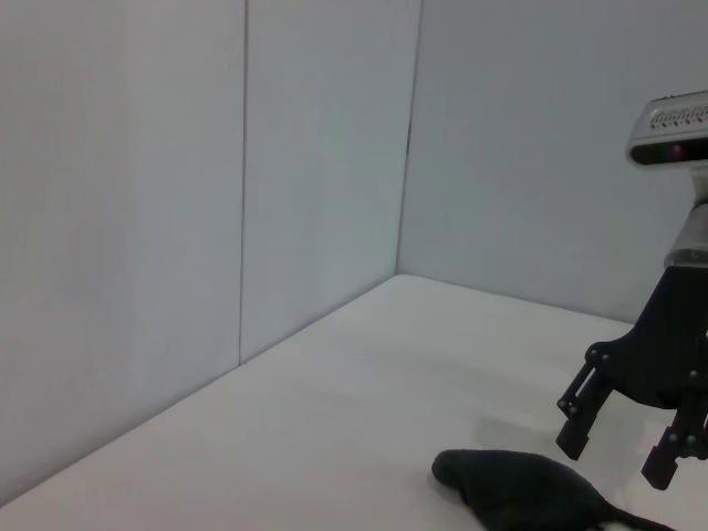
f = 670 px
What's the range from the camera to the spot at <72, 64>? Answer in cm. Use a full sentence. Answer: The camera sees the spot at <72, 64> at a depth of 44.4 cm.
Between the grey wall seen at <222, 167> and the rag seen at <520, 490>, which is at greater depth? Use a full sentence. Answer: From the camera's viewpoint, the farther of the grey wall seen at <222, 167> and the rag seen at <520, 490> is the grey wall.
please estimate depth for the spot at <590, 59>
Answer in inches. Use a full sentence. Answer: Relative to the camera, the spot at <590, 59> sits at a depth of 32.3 in.
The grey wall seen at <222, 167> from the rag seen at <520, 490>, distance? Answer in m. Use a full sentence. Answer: The segment joining the grey wall seen at <222, 167> and the rag seen at <520, 490> has a length of 0.362 m.
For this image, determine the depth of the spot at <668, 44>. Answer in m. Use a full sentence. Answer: The distance between the lens and the spot at <668, 44> is 0.780 m.
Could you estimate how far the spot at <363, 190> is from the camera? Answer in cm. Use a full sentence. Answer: The camera sees the spot at <363, 190> at a depth of 85.8 cm.
